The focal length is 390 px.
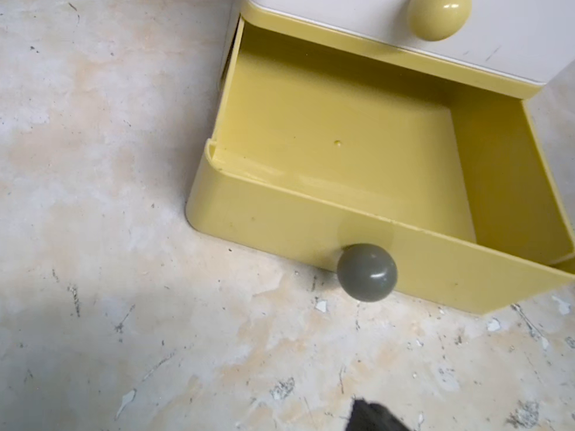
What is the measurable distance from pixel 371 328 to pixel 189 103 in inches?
7.44

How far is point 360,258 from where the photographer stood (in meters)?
0.222

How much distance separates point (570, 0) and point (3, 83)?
1.111 ft

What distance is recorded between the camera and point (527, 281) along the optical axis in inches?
9.74

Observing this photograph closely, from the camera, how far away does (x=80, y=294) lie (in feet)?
0.625

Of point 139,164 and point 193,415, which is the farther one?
point 139,164

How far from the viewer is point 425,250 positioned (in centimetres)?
23.1

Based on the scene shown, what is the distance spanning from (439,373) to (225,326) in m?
0.125

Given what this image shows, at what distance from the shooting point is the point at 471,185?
32.8 centimetres

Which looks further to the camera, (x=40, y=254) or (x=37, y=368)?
(x=40, y=254)

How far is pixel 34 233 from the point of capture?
195 mm

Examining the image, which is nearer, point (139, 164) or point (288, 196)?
point (288, 196)

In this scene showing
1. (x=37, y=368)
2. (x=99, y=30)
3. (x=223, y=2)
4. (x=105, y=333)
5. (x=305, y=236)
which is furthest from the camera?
(x=223, y=2)

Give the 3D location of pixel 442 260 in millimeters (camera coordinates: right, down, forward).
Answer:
(76, 21, 236)

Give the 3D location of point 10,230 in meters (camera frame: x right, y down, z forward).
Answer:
(-0.155, 0.009, 0.189)

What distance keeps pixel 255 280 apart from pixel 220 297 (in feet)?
0.082

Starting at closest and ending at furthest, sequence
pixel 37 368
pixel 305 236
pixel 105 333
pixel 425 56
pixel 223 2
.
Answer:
1. pixel 37 368
2. pixel 105 333
3. pixel 305 236
4. pixel 425 56
5. pixel 223 2

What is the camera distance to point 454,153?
1.148 feet

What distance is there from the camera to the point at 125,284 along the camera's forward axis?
0.667 ft

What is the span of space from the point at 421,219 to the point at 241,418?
0.593ft

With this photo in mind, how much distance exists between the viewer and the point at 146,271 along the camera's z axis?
21.2 cm

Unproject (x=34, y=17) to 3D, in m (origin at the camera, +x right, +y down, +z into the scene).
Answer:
(-0.205, -0.155, 0.276)

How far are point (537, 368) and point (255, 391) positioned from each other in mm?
176
